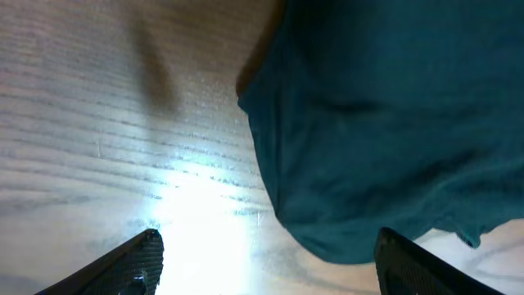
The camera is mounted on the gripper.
1. Tell me how far the end effector's fingertips are from the garment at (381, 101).
12.4 centimeters
